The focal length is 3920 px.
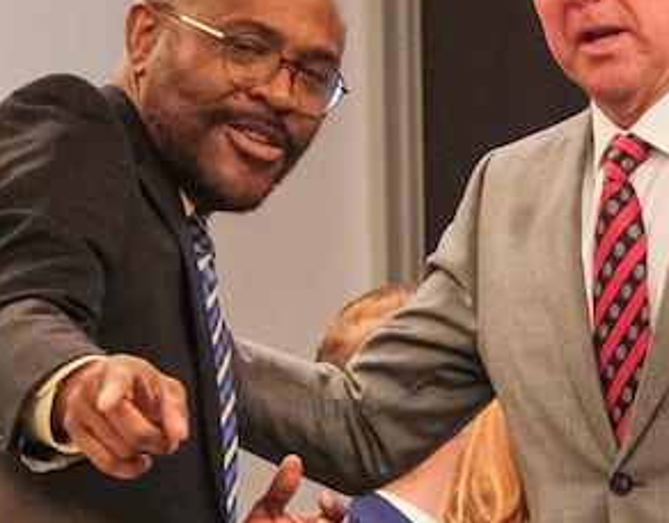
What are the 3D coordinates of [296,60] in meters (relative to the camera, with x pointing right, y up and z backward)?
(-0.03, 0.18, -3.52)

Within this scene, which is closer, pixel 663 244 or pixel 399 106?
pixel 663 244

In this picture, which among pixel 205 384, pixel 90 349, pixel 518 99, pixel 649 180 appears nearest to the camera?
pixel 90 349

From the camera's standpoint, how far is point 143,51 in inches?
141

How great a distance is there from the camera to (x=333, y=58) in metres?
3.60

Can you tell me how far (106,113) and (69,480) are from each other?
333 mm

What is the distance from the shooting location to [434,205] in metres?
9.29

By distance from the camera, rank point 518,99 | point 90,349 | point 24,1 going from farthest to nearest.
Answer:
point 518,99 > point 24,1 > point 90,349

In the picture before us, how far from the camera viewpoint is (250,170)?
3498 millimetres

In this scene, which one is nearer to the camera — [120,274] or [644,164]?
[120,274]

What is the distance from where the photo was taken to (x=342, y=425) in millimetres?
4131

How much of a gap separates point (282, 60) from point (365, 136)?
5.76 metres

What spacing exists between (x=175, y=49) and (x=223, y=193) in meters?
0.15

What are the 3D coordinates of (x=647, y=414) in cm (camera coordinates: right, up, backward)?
(30, -15, -375)

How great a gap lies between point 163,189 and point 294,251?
5631 millimetres

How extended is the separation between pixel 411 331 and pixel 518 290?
0.73ft

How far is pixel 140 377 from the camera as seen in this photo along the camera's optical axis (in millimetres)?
2520

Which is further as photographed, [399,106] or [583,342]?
[399,106]

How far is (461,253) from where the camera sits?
4.21 m

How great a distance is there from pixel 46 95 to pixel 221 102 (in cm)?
20

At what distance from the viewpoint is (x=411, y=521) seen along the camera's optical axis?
538 centimetres

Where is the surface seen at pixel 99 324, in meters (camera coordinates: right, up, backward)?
(-0.20, -0.05, -3.28)

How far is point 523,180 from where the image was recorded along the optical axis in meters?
4.14
